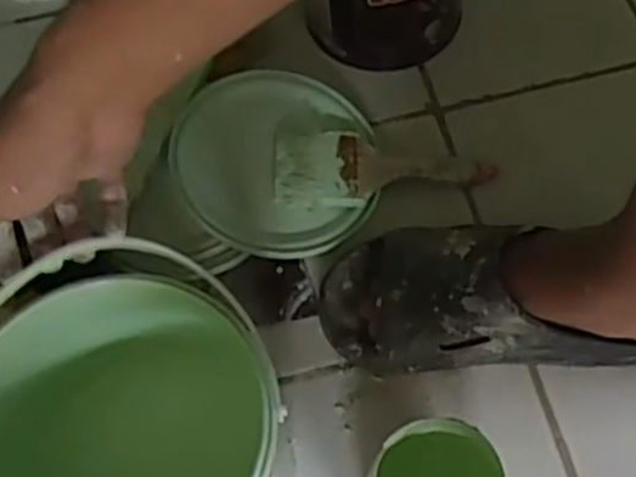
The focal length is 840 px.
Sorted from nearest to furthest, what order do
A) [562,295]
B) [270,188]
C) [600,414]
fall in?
[562,295] → [600,414] → [270,188]

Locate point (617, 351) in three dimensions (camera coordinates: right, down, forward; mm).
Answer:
(220, 83, 610)

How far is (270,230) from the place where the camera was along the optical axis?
67.9 cm

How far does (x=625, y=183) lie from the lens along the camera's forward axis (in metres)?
0.711

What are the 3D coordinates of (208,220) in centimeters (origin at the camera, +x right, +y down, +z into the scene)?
(-8.8, -1.4, 67.7)

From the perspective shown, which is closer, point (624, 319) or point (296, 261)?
point (624, 319)

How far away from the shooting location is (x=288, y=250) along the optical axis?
2.221 ft

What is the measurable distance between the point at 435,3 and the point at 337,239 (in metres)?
0.226

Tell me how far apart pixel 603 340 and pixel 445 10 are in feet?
1.049

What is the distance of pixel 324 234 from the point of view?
68.4 cm

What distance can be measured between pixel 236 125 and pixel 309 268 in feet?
0.452

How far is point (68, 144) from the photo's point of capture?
0.387 meters

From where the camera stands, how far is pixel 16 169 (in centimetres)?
38.4

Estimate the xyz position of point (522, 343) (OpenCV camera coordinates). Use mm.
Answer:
(147, 76, 599)

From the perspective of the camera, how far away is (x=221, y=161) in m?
0.694

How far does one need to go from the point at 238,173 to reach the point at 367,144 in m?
0.112

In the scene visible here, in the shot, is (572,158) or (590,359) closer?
(590,359)

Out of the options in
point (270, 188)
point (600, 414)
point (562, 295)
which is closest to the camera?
point (562, 295)

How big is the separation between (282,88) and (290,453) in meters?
0.313

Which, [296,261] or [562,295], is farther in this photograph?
[296,261]

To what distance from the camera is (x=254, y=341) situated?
466 millimetres

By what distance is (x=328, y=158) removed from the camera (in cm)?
70.1

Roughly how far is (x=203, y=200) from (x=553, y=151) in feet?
1.005
